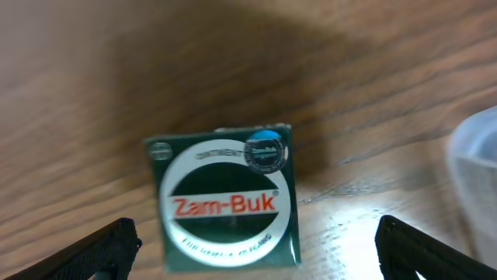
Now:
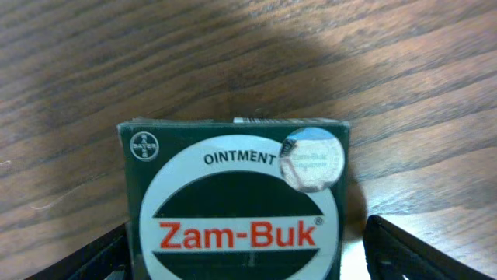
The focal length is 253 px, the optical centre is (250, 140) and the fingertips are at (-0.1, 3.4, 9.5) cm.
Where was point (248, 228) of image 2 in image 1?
[229, 200]
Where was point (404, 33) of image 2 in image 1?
[341, 60]
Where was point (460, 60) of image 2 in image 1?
[386, 77]
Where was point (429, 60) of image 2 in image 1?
[362, 79]
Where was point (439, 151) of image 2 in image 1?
[377, 146]
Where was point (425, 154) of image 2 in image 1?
[367, 148]
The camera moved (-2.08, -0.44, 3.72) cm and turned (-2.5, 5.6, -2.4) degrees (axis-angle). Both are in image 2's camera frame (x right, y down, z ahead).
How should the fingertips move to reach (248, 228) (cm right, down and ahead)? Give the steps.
Match in image 1: (229, 200)
Lens distortion: small
Corrected for the turn = (229, 200) rotated by (2.5, -5.6, 2.4) degrees = (202, 188)
Disparity in x = 202 - 248 = -46 px
Pixels from centre = 202 - 250 = -48 px
Depth = (focal length * move right - pixels from centre * move ahead) / disparity = (253 * (-2.08) - (-48) * 3.72) / (-46) = (-526.24 - (-178.56)) / (-46) = -347.68 / (-46) = 7.6 cm
Right of the camera = (x - centre x) * depth / focal length = (248 - 250) * 7.6 / 253 = -0.1 cm
Down from the camera = (y - centre y) * depth / focal length = (228 - 140) * 7.6 / 253 = 2.6 cm
Offset = (right, down, depth) - fingertips = (-0.1, 2.6, 7.6) - (-0.1, 3.4, 9.5) = (0.0, -0.8, -1.9) cm
Between the fingers? maybe
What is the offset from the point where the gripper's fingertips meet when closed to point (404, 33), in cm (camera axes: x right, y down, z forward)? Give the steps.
Match in image 1: (341, 60)
Lens distortion: small
Corrected for the turn = (341, 60) rotated by (2.5, -5.6, 2.4) degrees = (318, 54)
Disparity in x = 318 - 404 = -86 px
Pixels from centre = 318 - 250 = 68 px
Depth = (focal length * move right - pixels from centre * move ahead) / disparity = (253 * (-2.08) - 68 * 3.72) / (-86) = (-526.24 - 252.96) / (-86) = -779.2 / (-86) = 9.1 cm
Right of the camera = (x - centre x) * depth / focal length = (404 - 250) * 9.1 / 253 = 5.5 cm
Down from the camera = (y - centre y) * depth / focal length = (33 - 140) * 9.1 / 253 = -3.8 cm
Offset = (right, down, depth) - fingertips = (5.5, -3.8, 9.1) - (-0.1, 3.4, 9.5) = (5.6, -7.2, -0.4) cm
Between the fingers? no
